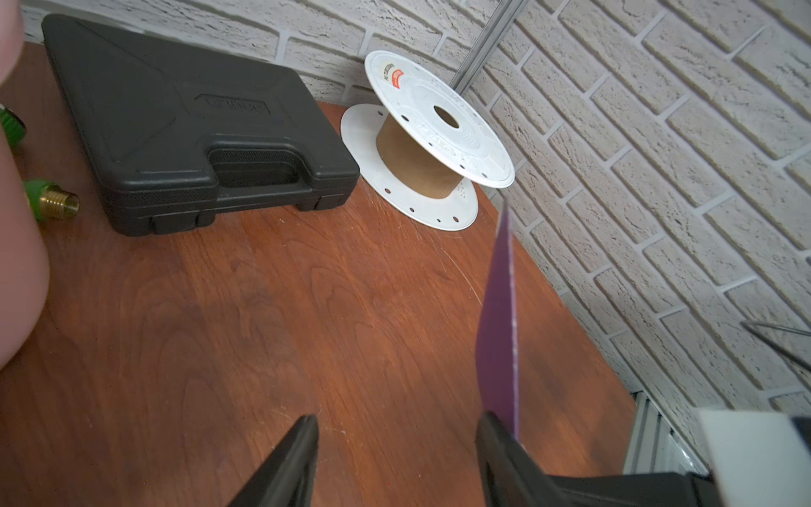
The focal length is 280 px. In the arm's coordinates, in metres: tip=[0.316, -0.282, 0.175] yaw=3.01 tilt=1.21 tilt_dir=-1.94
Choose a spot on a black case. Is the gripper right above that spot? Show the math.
Black case: at (175, 132)
Where the gripper would land: (279, 467)
Error right in the image ≈ -0.149 m
Error up in the image ≈ 0.207 m
Image right, in the arm's axes = (cos(yaw), sin(yaw)) = (cos(3.01), sin(3.01)) = (-0.991, 0.131)
Image up, in the arm's axes = (-sin(yaw), cos(yaw)) = (-0.131, -0.991)
Move = error right × image right + error up × image up = -0.149 × (-0.991, 0.131) + 0.207 × (-0.131, -0.991) = (0.121, -0.225) m
Goal = tip + move = (0.316, -0.282) + (0.121, -0.225) = (0.437, -0.507) m
Distance to move = √(0.121² + (-0.225)²) = 0.255 m
Lined up (within 0.02 m)? 0.255 ≥ 0.02, so no
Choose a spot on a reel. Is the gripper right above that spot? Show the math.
Reel: at (416, 110)
Where the gripper would land: (279, 467)
Error right in the image ≈ 0.069 m
Error up in the image ≈ 0.401 m
Image right, in the arm's axes = (cos(yaw), sin(yaw)) = (cos(3.01), sin(3.01)) = (-0.991, 0.131)
Image up, in the arm's axes = (-sin(yaw), cos(yaw)) = (-0.131, -0.991)
Move = error right × image right + error up × image up = 0.069 × (-0.991, 0.131) + 0.401 × (-0.131, -0.991) = (-0.121, -0.388) m
Goal = tip + move = (0.316, -0.282) + (-0.121, -0.388) = (0.195, -0.670) m
Distance to move = √((-0.121)² + (-0.388)²) = 0.406 m
Lined up (within 0.02 m)? 0.406 ≥ 0.02, so no
